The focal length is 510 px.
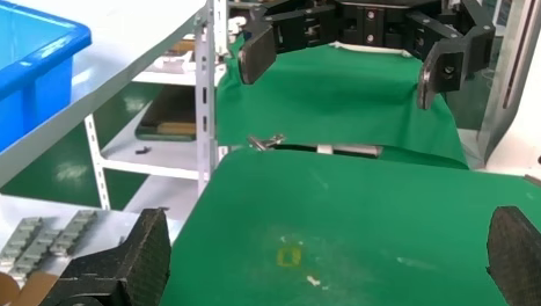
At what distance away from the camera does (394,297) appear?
61.8cm

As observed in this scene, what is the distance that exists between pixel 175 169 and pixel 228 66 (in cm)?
48.1

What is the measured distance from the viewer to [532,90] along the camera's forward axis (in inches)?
68.77

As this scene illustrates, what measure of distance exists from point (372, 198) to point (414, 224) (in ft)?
0.270

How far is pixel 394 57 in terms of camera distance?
1.429m

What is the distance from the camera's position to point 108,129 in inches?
101.80

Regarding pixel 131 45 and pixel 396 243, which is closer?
pixel 131 45

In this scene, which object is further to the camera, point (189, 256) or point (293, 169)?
point (293, 169)

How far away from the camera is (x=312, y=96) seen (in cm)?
139.0

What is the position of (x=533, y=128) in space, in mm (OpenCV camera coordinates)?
(962, -91, 1803)

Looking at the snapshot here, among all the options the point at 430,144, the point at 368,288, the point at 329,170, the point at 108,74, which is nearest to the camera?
the point at 108,74

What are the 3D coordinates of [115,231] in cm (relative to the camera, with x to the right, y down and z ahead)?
(-27.4, 14.0, 89.9)

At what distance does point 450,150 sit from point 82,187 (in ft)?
5.027

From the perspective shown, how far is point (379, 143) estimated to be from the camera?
1.436 m

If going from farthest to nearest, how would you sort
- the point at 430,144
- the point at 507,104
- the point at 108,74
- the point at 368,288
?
the point at 507,104, the point at 430,144, the point at 368,288, the point at 108,74

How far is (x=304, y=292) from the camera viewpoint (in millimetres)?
622

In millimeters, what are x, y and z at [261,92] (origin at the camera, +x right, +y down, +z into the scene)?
(-23, -164, 1397)

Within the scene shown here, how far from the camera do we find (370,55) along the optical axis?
1.433 m

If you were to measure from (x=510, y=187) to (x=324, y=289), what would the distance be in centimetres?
41.4

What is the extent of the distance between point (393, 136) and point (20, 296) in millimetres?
1108

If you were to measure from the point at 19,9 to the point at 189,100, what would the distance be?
1.644 metres

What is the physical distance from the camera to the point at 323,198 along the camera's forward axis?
2.607 ft
